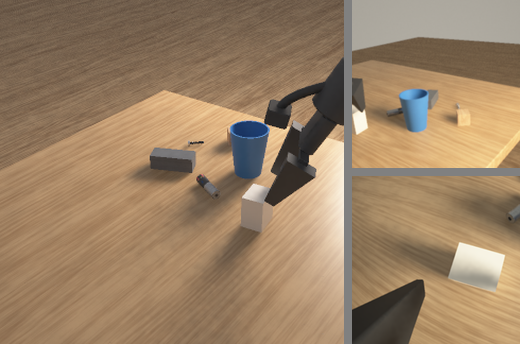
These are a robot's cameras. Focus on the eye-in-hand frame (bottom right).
So how far away from us is the block seen at x=476, y=267 in this picture? Give it in centimetres.
13.0 cm.

Looking from the camera, how much further away is pixel x=503, y=326 than pixel x=477, y=261? Give it in centimetres.
3.0 cm.

How far away does pixel x=454, y=213 sit from the point where this was shot? Give it in centimetres.
21.2 cm.

Estimate depth: pixel x=455, y=301. Give it in centimetres.
18.5 cm.

How far off is pixel x=402, y=218 from whoever took this picture? Give it in centimetres.
23.4 cm.

What distance separates pixel x=402, y=218 from the block seen at x=476, y=267? Give it in centimetres.
16.4 cm.

Which sits in front relative to the camera, pixel x=377, y=234 or pixel x=426, y=320?
Pixel x=426, y=320.

